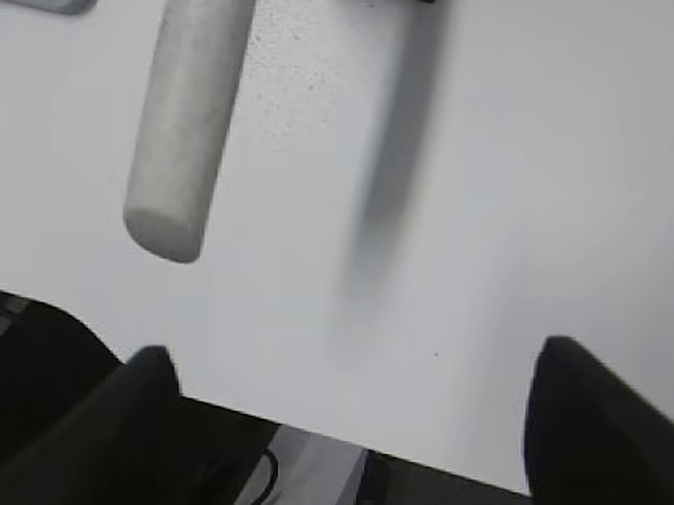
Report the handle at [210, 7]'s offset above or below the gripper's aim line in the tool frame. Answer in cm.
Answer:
up by 4.8 cm
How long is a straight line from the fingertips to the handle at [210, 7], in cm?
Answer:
9.9 cm
